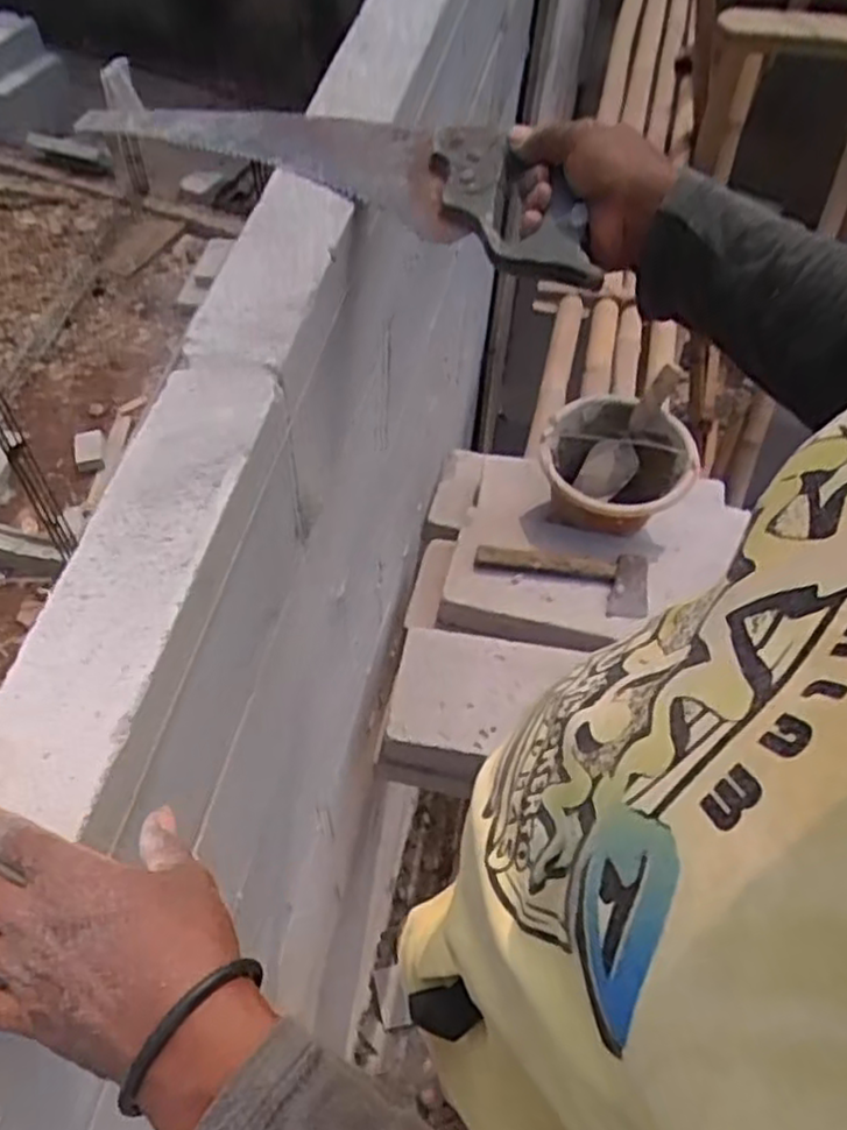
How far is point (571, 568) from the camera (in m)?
1.315
